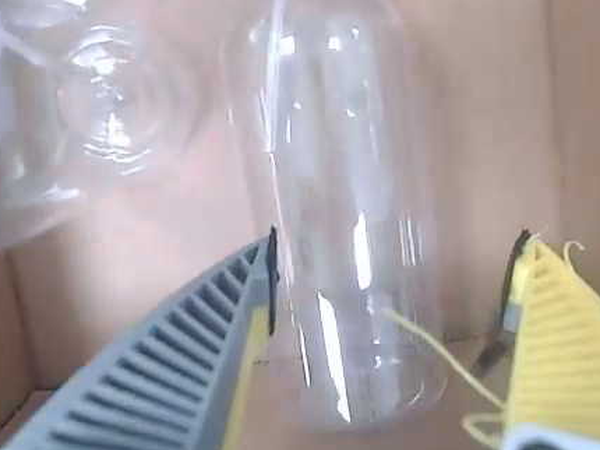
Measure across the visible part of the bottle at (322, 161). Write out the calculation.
Actual size ≈ 4.9 cm
Opposite edges: (246, 177), (423, 140)
Apparent size = √((423 − 246)² + (177 − 140)²) = 181 px
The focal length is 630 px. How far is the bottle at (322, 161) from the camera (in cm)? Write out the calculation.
Depth = focal length × actual size ÷ apparent size = 630 × 4.9 ÷ 181 = 17.1 cm
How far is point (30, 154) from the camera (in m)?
0.171
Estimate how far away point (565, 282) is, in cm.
11.6
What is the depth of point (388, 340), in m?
0.169
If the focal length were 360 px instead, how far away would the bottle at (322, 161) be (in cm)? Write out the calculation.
Depth = focal length × actual size ÷ apparent size = 360 × 4.9 ÷ 181 = 9.7 cm
